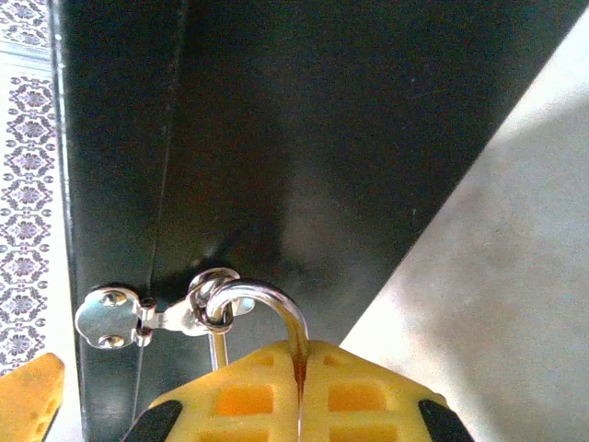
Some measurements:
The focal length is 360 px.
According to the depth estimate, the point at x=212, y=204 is 0.074 m from the camera.
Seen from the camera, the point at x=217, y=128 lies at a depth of 0.063 m.
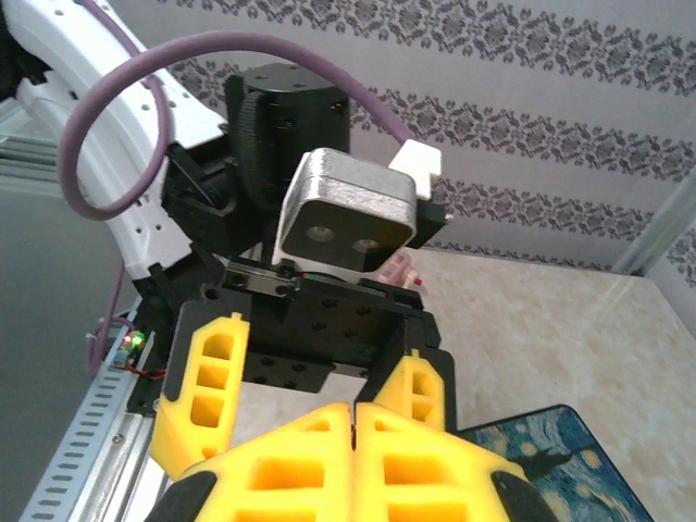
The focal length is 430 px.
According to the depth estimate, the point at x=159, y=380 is 0.486 m from the camera.
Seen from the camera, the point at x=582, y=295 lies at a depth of 0.724 m.
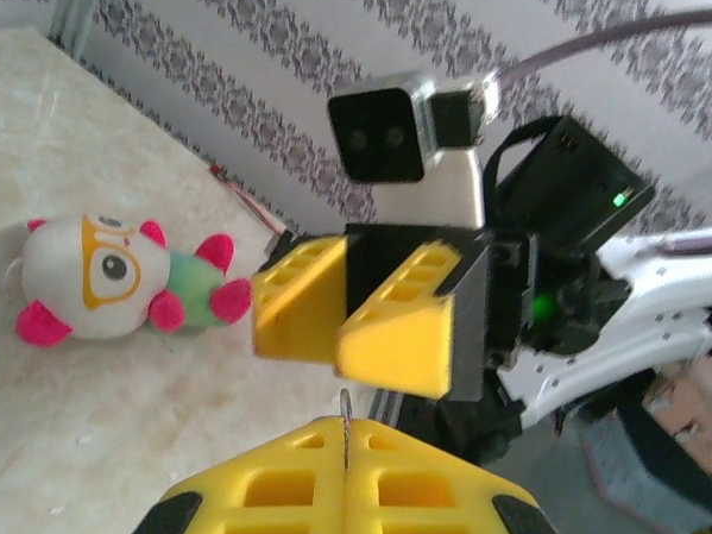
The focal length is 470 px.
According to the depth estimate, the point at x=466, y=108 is 0.185 m from the camera.
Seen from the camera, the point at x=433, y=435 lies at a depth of 0.497 m.
